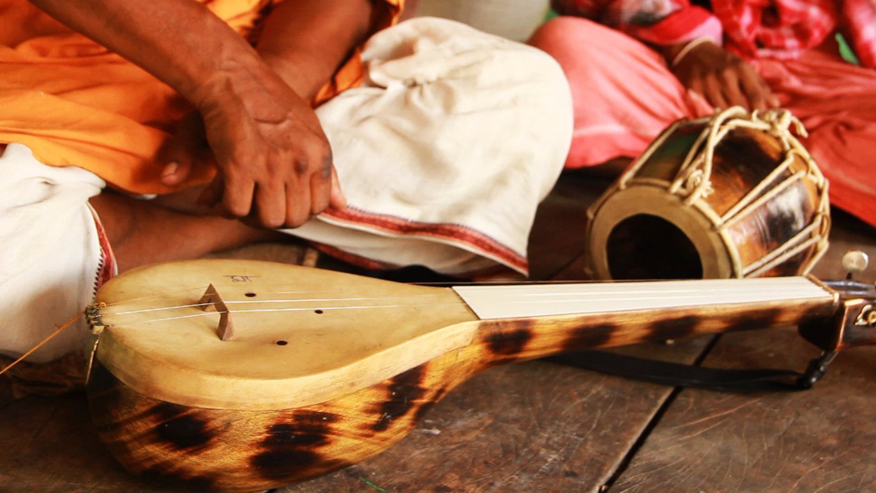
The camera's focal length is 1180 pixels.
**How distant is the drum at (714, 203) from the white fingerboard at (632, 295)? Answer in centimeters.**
19cm

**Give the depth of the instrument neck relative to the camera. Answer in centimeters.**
111cm

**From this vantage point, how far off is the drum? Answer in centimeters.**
125cm

